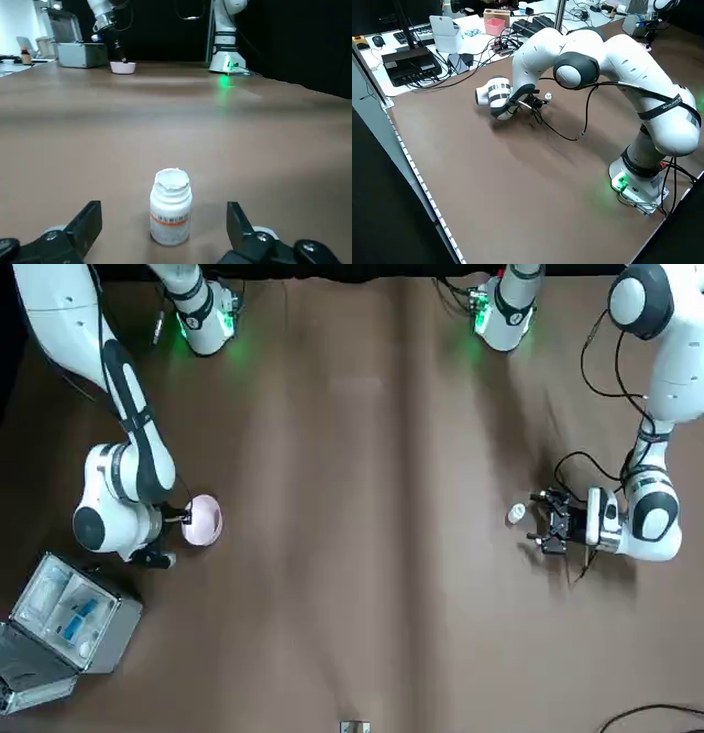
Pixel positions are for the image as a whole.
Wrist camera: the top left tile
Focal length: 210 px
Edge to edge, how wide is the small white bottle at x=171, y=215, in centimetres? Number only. 3.2
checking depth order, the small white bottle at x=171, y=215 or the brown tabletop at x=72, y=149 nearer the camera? small white bottle
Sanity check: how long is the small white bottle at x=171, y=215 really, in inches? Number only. 2.5
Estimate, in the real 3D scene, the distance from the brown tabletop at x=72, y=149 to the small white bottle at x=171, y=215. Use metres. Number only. 0.218
